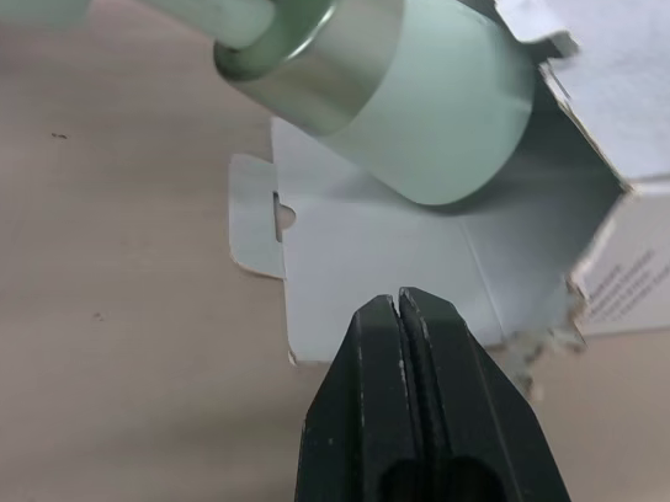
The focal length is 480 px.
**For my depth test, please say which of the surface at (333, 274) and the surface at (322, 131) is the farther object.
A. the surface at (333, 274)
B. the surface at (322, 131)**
A

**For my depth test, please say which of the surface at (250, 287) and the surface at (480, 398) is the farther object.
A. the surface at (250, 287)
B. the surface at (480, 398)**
A

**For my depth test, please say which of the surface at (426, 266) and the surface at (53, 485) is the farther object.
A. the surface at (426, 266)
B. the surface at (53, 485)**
A

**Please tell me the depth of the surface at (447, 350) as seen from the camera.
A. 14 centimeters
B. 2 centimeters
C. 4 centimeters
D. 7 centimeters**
D

